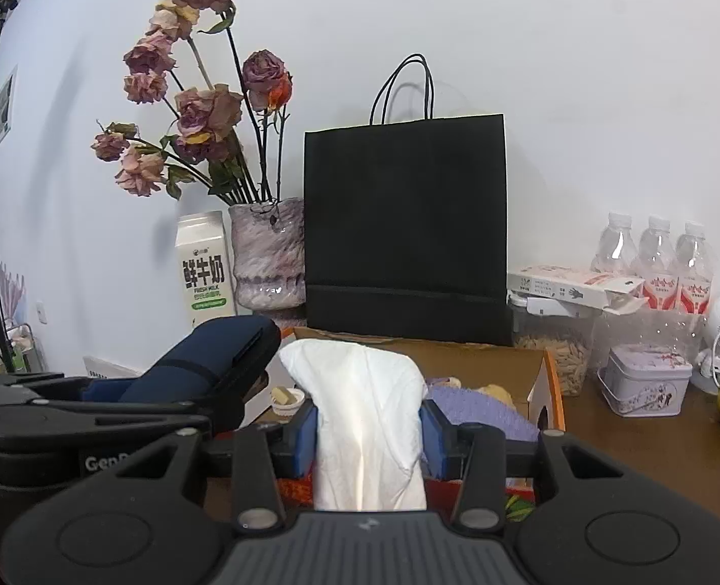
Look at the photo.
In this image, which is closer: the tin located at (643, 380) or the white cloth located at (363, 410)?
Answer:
The white cloth is in front.
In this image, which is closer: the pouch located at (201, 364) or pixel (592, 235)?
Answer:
The pouch located at (201, 364) is in front.
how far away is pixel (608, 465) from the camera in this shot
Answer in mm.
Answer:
About 64 mm.
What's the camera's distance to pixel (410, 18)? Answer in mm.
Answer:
451 mm.
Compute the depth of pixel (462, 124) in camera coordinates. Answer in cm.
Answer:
Around 36.6 cm.
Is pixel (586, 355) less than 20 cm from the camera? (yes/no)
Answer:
No
